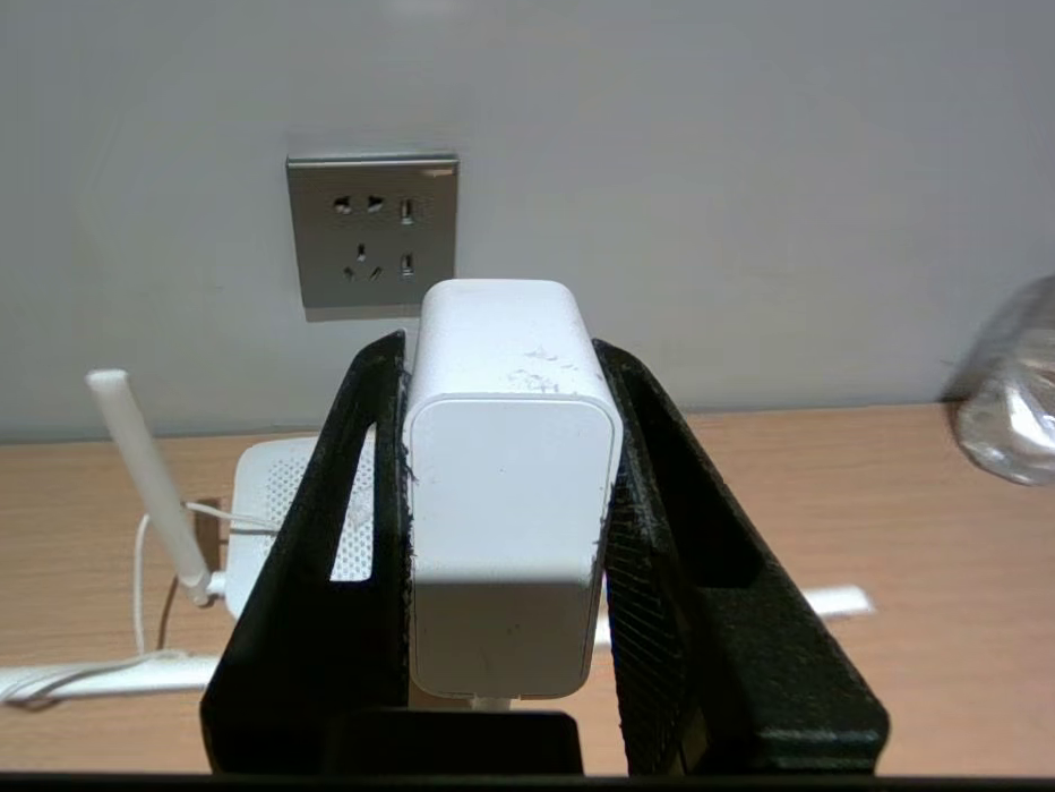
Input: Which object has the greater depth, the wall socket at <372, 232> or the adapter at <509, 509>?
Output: wall socket
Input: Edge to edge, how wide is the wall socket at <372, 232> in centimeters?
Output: 8.2
